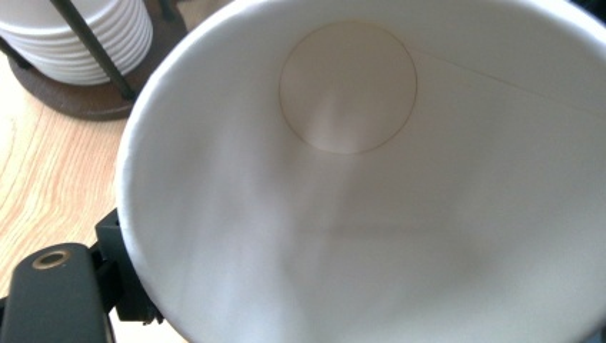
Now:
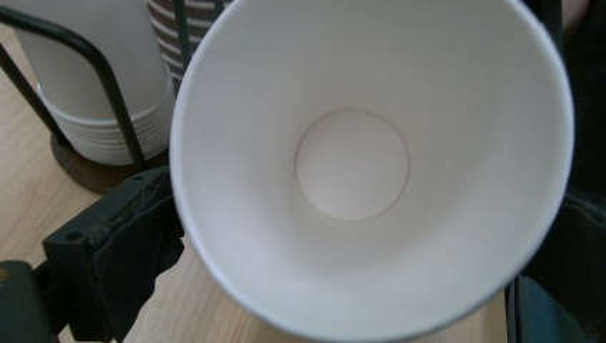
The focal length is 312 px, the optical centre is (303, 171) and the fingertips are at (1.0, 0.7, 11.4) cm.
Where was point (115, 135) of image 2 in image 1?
[75, 46]
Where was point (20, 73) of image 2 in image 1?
out of view
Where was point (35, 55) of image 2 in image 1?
out of view
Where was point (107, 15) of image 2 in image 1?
out of view
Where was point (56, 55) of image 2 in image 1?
out of view
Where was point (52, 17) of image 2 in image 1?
out of view
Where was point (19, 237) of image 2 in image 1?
[14, 174]
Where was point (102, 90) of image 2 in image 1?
out of view
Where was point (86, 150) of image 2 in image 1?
[51, 70]
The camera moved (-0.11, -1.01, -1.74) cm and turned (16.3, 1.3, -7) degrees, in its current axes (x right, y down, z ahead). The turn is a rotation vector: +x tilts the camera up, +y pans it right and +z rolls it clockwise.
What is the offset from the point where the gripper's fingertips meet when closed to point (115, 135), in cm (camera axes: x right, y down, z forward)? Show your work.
Same point in image 1: (75, 46)
Lens distortion: small
Corrected for the turn = (75, 46) rotated by (-16.3, -1.3, 7) degrees = (93, 115)
Shift in x = 93 − 115 = -22 px
Pixels from centre = 93 − 303 = -210 px
Depth = (focal length × move right − pixels from centre × move ahead) / shift = (312 × (-0.11) − (-210) × (-1.74)) / (-22) = (-34.32 − 365.4) / (-22) = -399.72 / (-22) = 18.2 cm
Right of the camera = (x − centre x) × depth / focal length = (115 − 303) × 18.2 / 312 = -11.0 cm
Down from the camera = (y − centre y) × depth / focal length = (135 − 171) × 18.2 / 312 = -2.1 cm
From the fingertips = (right, down, depth) − fingertips = (-11.0, -2.1, 18.2) − (1.0, 0.7, 11.4) = (-12.0, -2.8, 6.8) cm
Between the fingers? no
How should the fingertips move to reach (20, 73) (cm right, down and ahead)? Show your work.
Same point in image 1: out of view, so can't triangulate
Depth by eye ≈ 16.6 cm
Right of the camera ≈ -15.2 cm
Down from the camera ≈ -5.3 cm
From the fingertips = (right, down, depth) − fingertips = (-15.2, -5.3, 16.6) − (1.0, 0.7, 11.4) = (-16.2, -6.0, 5.2) cm
Between the fingers? no
